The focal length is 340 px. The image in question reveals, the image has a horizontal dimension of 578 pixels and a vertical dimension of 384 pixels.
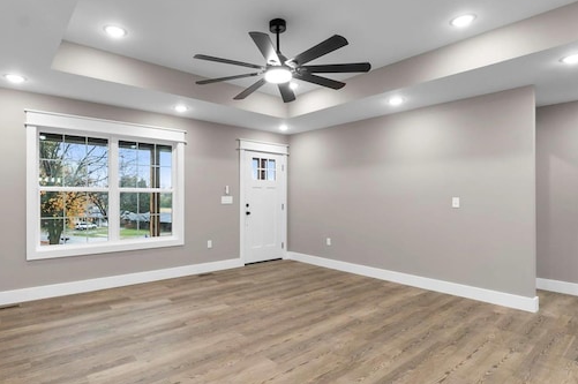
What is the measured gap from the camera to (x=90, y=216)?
452 cm

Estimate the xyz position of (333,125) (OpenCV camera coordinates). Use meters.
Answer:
(0.78, -1.18, 5.97)

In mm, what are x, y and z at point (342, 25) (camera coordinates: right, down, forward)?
(492, -1563, 3189)

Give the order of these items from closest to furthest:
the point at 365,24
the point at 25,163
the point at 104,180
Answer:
the point at 365,24, the point at 25,163, the point at 104,180

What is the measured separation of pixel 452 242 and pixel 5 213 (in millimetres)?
5511

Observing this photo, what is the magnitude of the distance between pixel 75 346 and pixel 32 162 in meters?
2.42

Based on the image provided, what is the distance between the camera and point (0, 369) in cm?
235

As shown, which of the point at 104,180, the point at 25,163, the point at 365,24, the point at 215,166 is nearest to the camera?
the point at 365,24

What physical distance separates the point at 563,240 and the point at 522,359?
8.74 ft

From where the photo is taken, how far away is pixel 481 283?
13.9ft

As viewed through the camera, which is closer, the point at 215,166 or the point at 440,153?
the point at 440,153

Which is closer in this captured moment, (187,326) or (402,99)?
(187,326)

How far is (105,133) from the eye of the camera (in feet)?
14.7

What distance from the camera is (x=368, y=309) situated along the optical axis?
3.84 m

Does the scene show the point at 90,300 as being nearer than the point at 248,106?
Yes

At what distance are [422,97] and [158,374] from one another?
415 cm

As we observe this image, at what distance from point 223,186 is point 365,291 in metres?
2.83

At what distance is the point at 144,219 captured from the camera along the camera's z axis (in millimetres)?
5026

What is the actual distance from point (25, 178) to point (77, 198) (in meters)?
0.66

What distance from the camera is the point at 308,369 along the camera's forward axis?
251cm

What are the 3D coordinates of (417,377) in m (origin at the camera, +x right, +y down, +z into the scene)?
(0.91, 1.33, 2.45)

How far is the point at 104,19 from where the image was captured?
2940 millimetres

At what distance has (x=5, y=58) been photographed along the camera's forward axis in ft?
9.81
